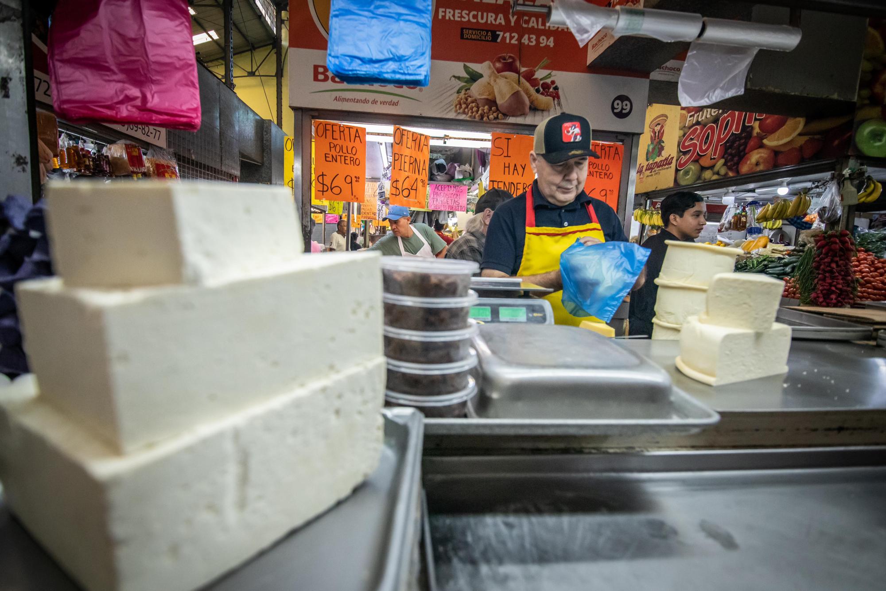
- Estimate the actual length of the white cheese block at [197, 343].
(A) 29.2 cm
(B) 41.7 cm
- A
- Tell me how wide the blue plastic bag at [600, 276] is.
(A) 21.2 cm
(B) 33.4 cm
- A
- Say the depth of the metal tray at [569, 388].
(A) 242.6 cm
(B) 129.3 cm
(C) 68.9 cm
(D) 455.2 cm
- C
- I'm trying to tell which is farther from the camera, the plastic lid at [429, 266] or the digital scale at [512, 311].
(A) the digital scale
(B) the plastic lid
- A
- What is the true length of the plastic lid at [429, 266], not its size in pixels?
(A) 18.0 cm
(B) 12.7 cm
(C) 36.1 cm
(D) 25.5 cm
- B
- Can you tell me which is farther away, the white cheese block at [197, 343] or the stacked plastic container at [429, 335]?
(A) the white cheese block
(B) the stacked plastic container
- B
